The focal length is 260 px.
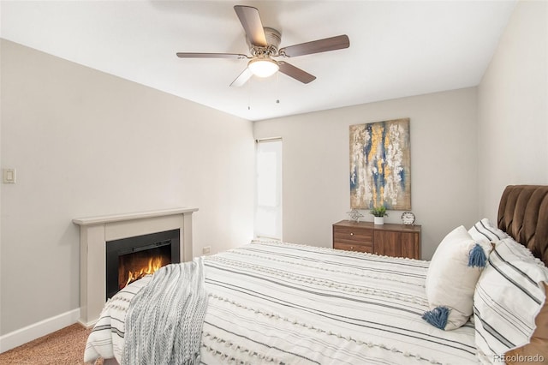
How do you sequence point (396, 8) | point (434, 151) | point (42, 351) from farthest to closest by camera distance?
point (434, 151) → point (42, 351) → point (396, 8)

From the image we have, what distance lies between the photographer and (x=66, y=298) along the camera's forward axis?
8.24 feet

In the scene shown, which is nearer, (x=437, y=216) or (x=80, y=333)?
(x=80, y=333)

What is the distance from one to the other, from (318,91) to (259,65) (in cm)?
158

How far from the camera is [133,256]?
120 inches

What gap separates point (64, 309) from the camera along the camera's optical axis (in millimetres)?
2492

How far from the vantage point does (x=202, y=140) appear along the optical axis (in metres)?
3.97

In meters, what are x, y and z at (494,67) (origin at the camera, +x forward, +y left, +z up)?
(2.40, -2.04, 1.06)

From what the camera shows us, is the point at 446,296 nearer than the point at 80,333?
Yes

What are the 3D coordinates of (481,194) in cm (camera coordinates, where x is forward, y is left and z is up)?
(308, -247, -15)

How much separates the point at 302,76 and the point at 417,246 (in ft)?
8.01

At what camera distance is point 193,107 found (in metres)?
3.81

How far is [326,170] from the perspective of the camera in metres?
4.30

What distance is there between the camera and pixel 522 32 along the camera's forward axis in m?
1.64

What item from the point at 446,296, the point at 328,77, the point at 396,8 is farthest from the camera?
the point at 328,77

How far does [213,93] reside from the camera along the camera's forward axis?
11.4 feet

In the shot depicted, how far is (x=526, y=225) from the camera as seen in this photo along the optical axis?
1255 mm

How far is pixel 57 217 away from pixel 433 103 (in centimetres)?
454

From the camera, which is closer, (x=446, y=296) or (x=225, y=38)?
(x=446, y=296)

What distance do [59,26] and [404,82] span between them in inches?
135

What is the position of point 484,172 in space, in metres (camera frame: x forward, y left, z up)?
(2.91, -2.35, 0.11)

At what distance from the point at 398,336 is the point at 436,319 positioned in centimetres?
20

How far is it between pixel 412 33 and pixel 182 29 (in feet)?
6.03
